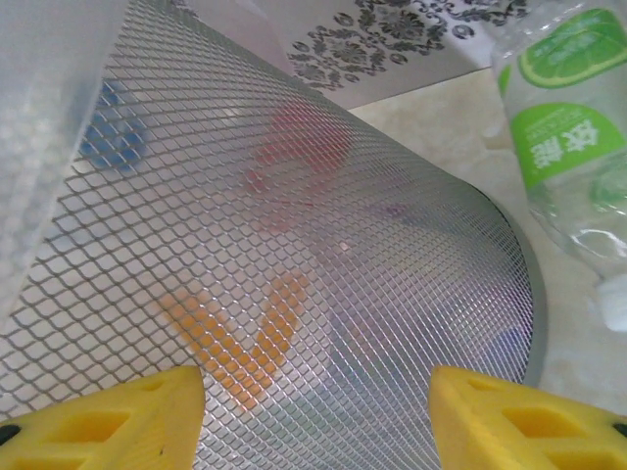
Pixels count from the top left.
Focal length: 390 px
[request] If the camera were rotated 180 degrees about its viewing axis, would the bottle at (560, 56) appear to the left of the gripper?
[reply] yes
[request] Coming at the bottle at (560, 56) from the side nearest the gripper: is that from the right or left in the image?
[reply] left
